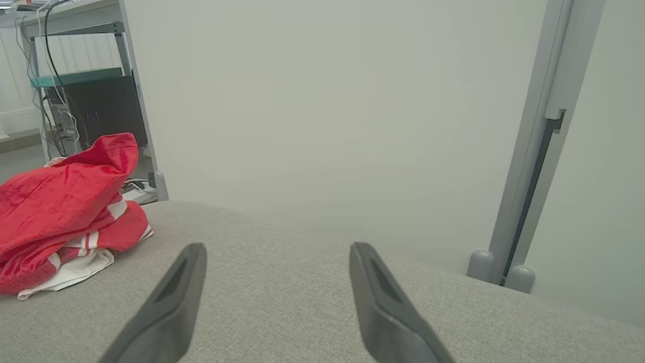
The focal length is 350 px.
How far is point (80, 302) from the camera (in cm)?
36.8
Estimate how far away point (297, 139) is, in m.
0.81
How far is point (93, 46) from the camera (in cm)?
223.3
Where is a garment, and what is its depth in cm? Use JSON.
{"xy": [56, 214], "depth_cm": 38.3}
